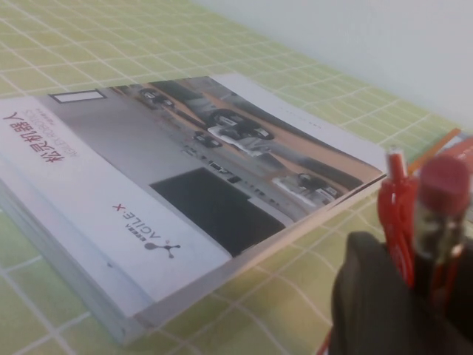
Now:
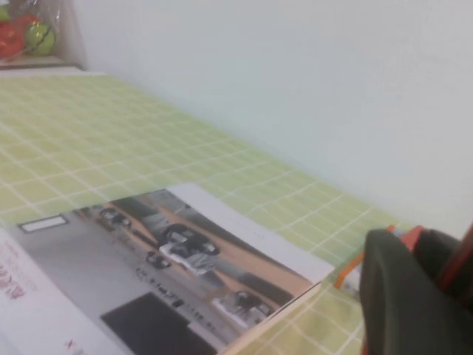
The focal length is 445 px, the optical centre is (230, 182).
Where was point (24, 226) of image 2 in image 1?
[57, 97]
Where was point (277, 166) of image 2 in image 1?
[324, 69]
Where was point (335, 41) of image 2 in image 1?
out of view
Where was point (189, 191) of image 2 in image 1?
[234, 81]
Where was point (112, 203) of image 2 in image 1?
[152, 85]
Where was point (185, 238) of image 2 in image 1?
[235, 122]
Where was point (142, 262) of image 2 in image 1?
[190, 140]
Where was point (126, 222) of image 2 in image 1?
[168, 102]
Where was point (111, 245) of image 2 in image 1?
[154, 121]
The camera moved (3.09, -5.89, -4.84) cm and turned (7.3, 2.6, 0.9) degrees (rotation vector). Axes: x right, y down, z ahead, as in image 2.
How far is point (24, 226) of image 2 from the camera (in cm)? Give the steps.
In image 1: (57, 97)
Lens distortion: small
Corrected for the turn = (57, 97) rotated by (-7.3, -2.6, -0.9) degrees = (35, 157)
Parallax in y = 157 - 226 = -69 px
Pixels from centre = 157 - 182 = -25 px
Depth = (focal length * move down - pixels from centre * move ahead) / parallax = (445 * (-5.89) - (-25) * (-4.84)) / (-69) = (-2621.05 - 121) / (-69) = -2742.05 / (-69) = 39.7 cm
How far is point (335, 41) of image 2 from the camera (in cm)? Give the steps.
In image 1: out of view, so can't triangulate
Estimated depth ≈ 67.1 cm
